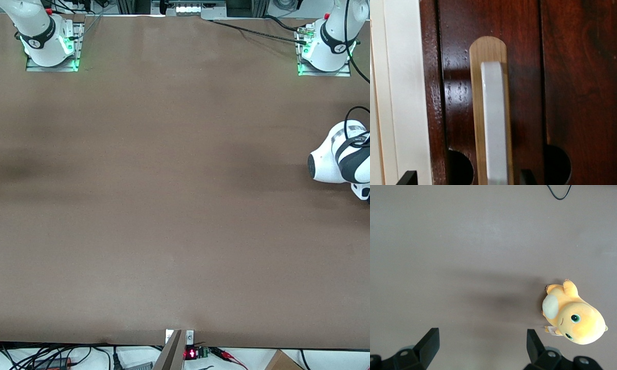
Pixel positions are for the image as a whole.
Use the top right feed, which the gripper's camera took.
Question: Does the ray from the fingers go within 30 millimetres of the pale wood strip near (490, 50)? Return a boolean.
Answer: false

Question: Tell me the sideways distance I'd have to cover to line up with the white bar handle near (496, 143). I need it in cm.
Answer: right by 2.1 centimetres

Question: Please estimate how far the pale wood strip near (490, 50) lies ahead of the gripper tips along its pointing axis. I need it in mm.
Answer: 21 millimetres

